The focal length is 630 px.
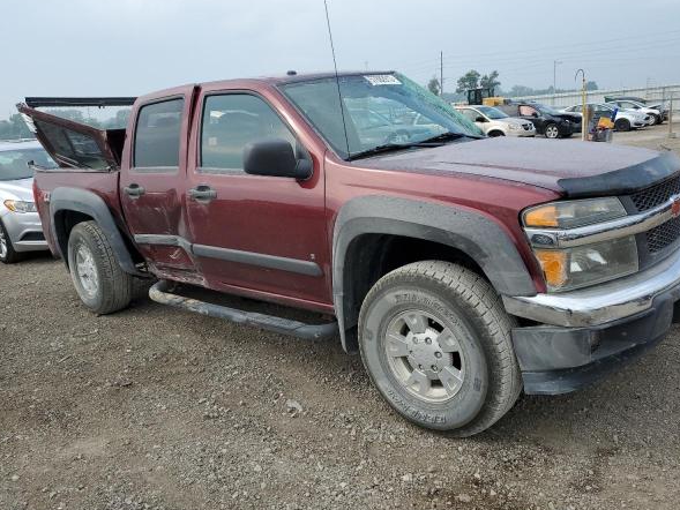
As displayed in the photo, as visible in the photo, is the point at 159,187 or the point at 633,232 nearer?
the point at 633,232

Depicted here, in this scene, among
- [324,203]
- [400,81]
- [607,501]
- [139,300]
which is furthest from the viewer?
[139,300]

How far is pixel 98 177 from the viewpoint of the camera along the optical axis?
16.1ft

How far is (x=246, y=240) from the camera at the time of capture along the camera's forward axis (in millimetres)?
3734

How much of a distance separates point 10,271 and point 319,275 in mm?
5668

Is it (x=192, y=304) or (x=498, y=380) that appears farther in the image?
(x=192, y=304)

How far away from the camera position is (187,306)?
436 cm

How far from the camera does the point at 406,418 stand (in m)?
3.16

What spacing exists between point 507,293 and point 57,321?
4.19 meters

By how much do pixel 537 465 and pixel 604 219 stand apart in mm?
1136

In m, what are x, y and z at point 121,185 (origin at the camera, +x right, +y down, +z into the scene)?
(-1.61, -0.51, 4.65)

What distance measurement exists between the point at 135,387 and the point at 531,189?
272 cm

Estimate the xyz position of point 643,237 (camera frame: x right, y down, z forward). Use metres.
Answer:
(1.33, -0.08, 2.72)

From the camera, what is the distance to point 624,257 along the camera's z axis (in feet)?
8.72

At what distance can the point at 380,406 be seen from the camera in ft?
11.3

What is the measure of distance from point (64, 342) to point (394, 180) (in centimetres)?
320

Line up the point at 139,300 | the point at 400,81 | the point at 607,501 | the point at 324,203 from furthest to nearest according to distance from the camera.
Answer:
the point at 139,300 → the point at 400,81 → the point at 324,203 → the point at 607,501

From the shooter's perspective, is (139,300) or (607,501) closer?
(607,501)

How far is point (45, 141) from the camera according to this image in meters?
5.73

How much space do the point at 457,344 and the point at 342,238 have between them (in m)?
0.78

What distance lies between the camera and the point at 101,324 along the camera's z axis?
5.21 m

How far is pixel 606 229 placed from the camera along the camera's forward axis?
2.55 m

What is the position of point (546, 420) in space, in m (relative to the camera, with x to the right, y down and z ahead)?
(1.05, 0.85, 3.17)
